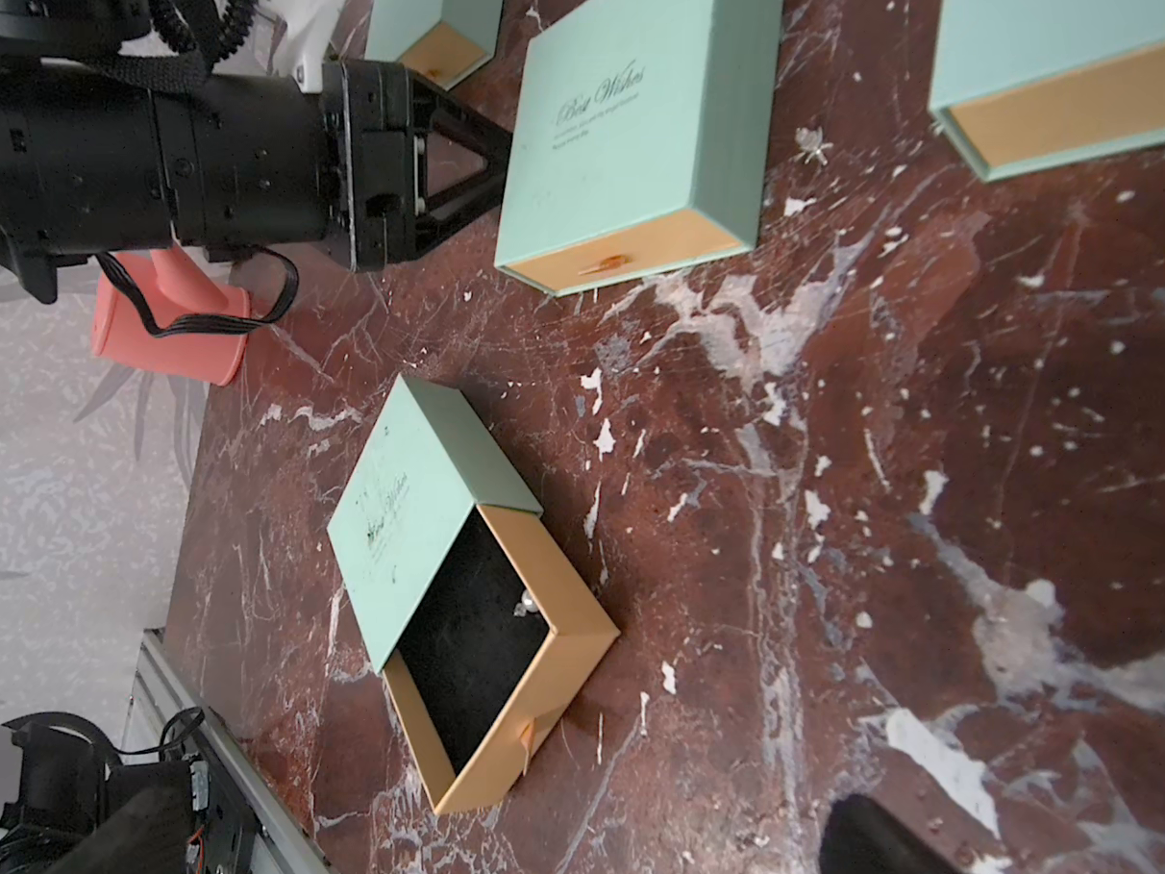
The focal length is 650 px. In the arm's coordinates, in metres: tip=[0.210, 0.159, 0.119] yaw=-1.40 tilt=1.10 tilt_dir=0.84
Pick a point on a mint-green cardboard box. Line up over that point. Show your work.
Mint-green cardboard box: pixel (436, 7)
Spot straight below the gripper: (851, 761)
Gap right in the image ≈ -0.134 m
Gap up in the image ≈ 0.322 m
Image right, in the arm's axes = (cos(yaw), sin(yaw)) = (cos(-1.40), sin(-1.40)) = (0.170, -0.985)
Image up, in the arm's axes = (-sin(yaw), cos(yaw)) = (0.985, 0.170)
Move = gap right · image right + gap up · image up = -0.134 · (0.170, -0.985) + 0.322 · (0.985, 0.170) = (0.294, 0.187) m
Goal = tip + move = (0.210, 0.159) + (0.294, 0.187) = (0.504, 0.346) m
Distance to move = √(0.294² + 0.187²) = 0.348 m
Lined up already (within 0.02 m)? 0.348 ≥ 0.02, so no
